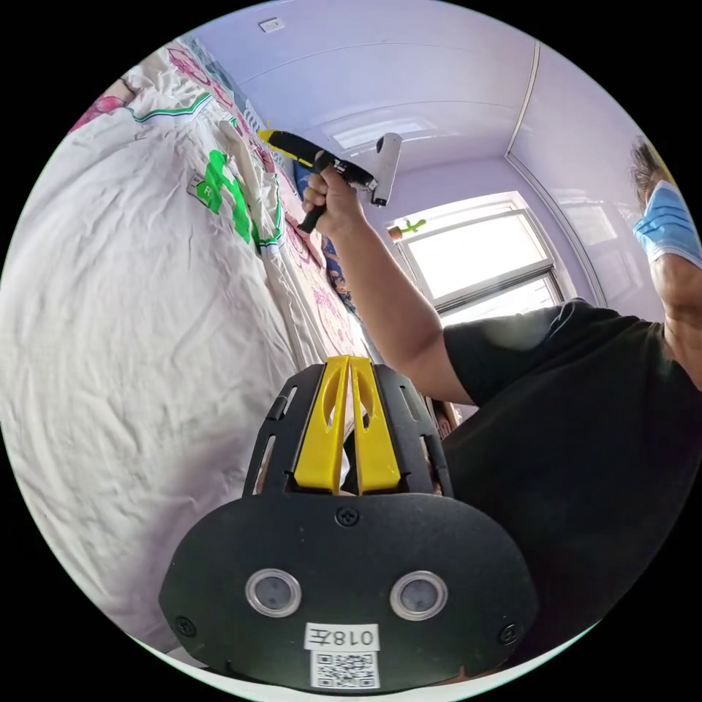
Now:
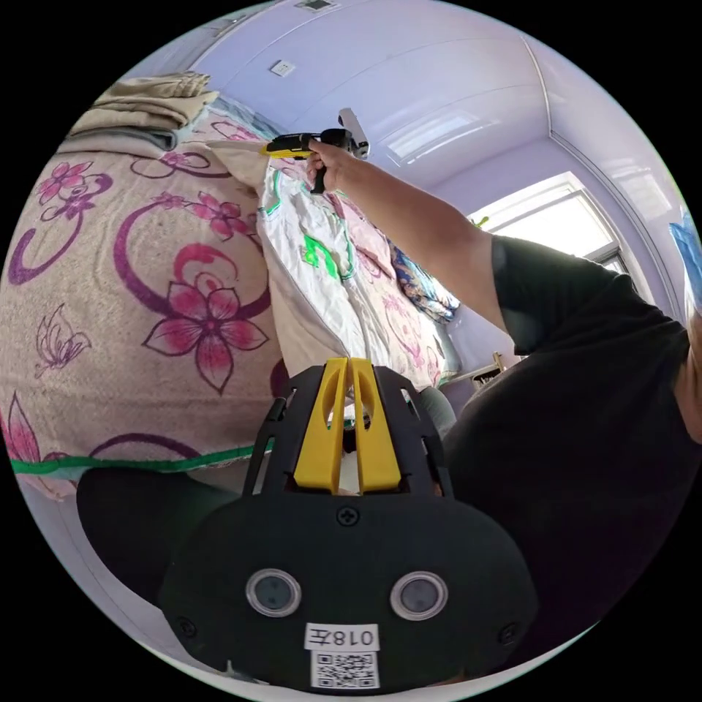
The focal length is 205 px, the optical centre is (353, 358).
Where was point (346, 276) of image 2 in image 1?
[266, 242]
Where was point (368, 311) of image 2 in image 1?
[300, 305]
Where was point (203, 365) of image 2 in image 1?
out of view
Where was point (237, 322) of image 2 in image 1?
out of view
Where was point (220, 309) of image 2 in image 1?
out of view
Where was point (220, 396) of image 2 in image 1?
out of view
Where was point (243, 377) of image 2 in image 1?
out of view
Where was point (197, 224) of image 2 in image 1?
out of view
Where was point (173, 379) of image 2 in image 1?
out of view
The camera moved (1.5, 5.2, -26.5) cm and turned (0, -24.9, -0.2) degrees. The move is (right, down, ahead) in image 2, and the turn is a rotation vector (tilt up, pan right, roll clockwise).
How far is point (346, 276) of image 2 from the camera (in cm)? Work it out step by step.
Match in image 1: (266, 242)
Lens distortion: too large to triangulate
Estimated depth ≈ 60.3 cm
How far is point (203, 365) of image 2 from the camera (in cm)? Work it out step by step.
Match in image 1: out of view, so can't triangulate
Estimated depth ≈ 20.9 cm
